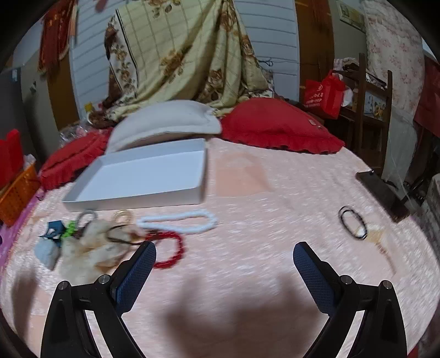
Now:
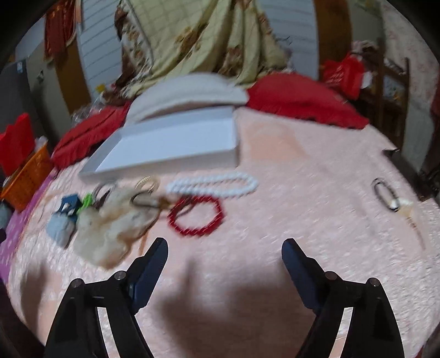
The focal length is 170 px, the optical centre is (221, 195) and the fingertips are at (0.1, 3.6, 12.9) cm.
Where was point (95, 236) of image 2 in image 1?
[77, 264]
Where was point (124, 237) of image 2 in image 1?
[101, 265]
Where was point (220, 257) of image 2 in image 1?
[179, 288]
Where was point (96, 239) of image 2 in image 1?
[78, 266]
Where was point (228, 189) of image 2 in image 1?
[189, 226]
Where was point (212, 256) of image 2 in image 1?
[172, 286]
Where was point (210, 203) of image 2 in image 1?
[173, 239]
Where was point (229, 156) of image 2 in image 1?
[193, 193]
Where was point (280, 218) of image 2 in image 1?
[236, 254]
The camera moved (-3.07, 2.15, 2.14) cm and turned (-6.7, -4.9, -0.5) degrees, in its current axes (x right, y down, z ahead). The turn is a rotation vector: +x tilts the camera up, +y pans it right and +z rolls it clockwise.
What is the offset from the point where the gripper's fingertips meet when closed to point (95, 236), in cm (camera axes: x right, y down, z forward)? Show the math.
Same point in image 1: (77, 264)
Lens distortion: too large to triangulate
Depth ≈ 14.8 cm
Right of the camera ≈ -14.2 cm
Down from the camera ≈ 4.6 cm
From the fingertips = (right, down, depth) − fingertips = (-14.2, 4.6, 14.8) − (0.1, 3.6, 12.9) = (-14.3, 1.0, 1.9) cm
Would the fingertips close on that exact spot? no
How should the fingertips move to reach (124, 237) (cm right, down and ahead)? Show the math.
Same point in image 1: (101, 265)
Lens distortion: too large to triangulate
Depth ≈ 15.8 cm
Right of the camera ≈ -10.4 cm
Down from the camera ≈ 4.5 cm
From the fingertips = (right, down, depth) − fingertips = (-10.4, 4.5, 15.8) − (0.1, 3.6, 12.9) = (-10.5, 0.9, 2.9) cm
Would the fingertips close on that exact spot? no
